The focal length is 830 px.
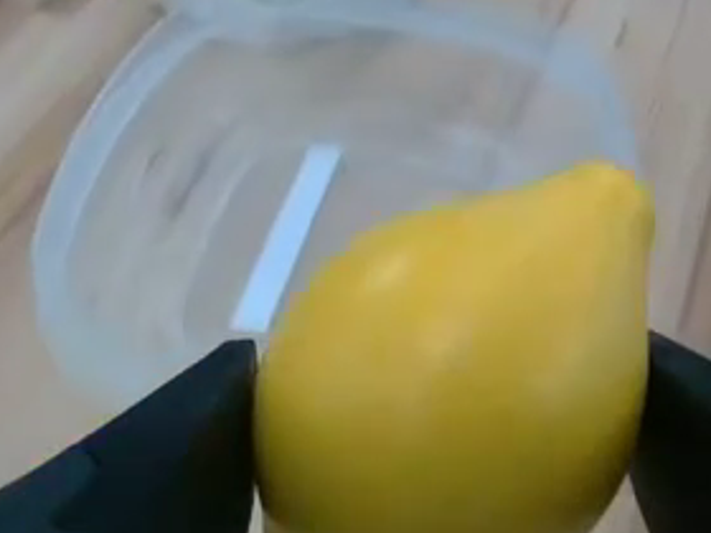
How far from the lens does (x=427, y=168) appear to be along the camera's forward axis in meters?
0.31

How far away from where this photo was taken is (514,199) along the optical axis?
96 mm

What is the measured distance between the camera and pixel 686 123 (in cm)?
32.4

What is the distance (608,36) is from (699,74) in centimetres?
4.1

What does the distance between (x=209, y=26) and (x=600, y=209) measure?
9.22 inches

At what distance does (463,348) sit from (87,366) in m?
0.16

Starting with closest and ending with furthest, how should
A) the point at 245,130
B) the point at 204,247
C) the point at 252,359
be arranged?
the point at 252,359 < the point at 204,247 < the point at 245,130

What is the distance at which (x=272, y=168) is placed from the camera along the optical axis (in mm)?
304

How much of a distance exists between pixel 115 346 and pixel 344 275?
0.19m

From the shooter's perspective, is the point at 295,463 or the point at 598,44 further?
the point at 598,44

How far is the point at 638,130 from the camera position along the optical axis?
1.052ft

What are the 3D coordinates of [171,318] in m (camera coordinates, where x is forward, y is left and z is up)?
(0.267, 0.060, -0.016)

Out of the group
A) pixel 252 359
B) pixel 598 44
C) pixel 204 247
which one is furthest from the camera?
pixel 598 44

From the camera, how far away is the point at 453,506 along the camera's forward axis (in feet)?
0.27

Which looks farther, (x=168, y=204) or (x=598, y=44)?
(x=598, y=44)

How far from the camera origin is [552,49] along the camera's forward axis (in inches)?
11.39

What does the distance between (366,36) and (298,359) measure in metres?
0.28

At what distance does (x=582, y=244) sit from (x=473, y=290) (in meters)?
0.01

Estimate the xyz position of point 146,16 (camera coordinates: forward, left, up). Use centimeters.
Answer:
(35.7, 9.2, 11.0)

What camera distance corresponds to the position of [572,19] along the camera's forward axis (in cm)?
35.8

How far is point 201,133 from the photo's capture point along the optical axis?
1.029 feet

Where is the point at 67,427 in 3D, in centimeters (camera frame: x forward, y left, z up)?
(25.1, 8.7, -4.9)

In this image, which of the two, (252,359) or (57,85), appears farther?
(57,85)
